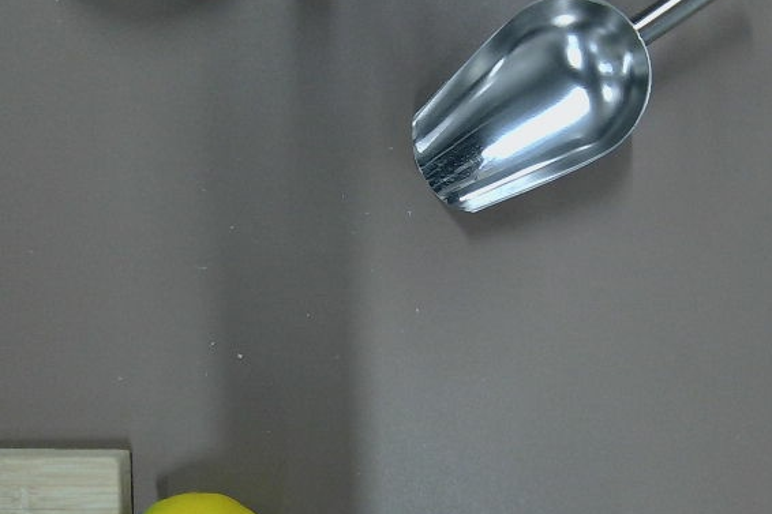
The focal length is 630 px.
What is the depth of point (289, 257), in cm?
40.8
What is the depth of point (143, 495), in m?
0.408
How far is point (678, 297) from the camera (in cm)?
40.2
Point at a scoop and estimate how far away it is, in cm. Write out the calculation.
Pixel: (550, 96)
Opposite edges: (545, 0), (646, 101)
Apparent size = √((646 - 545)² + (101 - 0)²) = 143 px
True size ≈ 8.6 cm
Depth = focal length × true size / apparent size = 630 × 8.6 / 143 = 37.9 cm
